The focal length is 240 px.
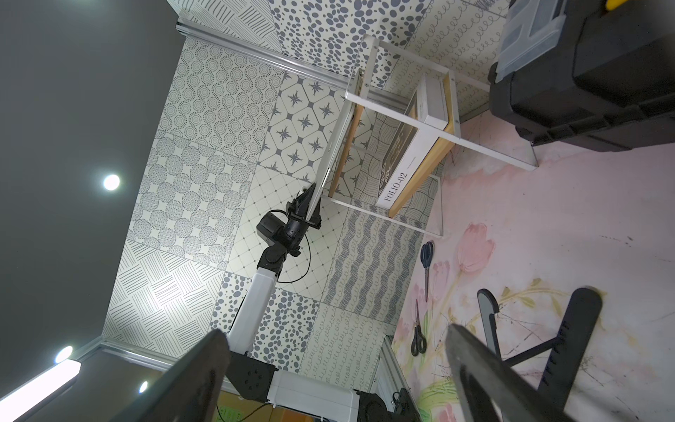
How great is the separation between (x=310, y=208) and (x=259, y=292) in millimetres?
230

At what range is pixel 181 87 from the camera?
77.5 cm

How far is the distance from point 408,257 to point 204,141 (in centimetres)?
78.1

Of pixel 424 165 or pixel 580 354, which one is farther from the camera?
pixel 424 165

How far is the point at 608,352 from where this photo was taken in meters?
0.260

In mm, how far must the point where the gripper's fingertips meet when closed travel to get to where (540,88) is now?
300

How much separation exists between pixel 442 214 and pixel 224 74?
2.651 ft

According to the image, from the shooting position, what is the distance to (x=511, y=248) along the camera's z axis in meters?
0.422

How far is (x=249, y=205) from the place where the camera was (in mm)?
794

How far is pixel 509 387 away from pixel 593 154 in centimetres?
43.2

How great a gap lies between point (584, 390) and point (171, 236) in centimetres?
98.4

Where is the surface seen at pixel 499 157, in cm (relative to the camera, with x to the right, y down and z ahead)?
(28.6, -8.0, 40.9)

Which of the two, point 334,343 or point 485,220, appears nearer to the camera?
point 485,220

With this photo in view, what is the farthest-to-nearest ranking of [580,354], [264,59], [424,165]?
1. [264,59]
2. [424,165]
3. [580,354]

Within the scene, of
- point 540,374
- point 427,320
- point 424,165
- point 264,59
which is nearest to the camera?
point 540,374

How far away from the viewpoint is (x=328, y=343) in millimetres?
830

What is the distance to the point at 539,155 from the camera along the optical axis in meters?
0.419

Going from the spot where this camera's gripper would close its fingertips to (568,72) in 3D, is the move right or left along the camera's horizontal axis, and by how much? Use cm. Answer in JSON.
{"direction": "right", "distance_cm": 20.5}

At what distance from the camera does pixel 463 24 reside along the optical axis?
0.439 m

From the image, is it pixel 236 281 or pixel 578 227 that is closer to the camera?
pixel 578 227

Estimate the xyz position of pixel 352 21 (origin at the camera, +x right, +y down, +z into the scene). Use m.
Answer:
(0.041, -0.385, 0.528)

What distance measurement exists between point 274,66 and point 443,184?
25.88 inches

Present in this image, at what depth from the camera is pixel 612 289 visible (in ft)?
0.888

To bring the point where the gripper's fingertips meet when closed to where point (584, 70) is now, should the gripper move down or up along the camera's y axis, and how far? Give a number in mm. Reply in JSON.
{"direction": "up", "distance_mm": 157}

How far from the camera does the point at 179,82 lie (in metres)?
0.774

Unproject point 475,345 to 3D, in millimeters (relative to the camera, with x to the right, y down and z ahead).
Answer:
(47, 43, 78)

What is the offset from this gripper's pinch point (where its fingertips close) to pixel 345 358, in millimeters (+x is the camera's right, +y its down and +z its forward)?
(37, 453, 741)
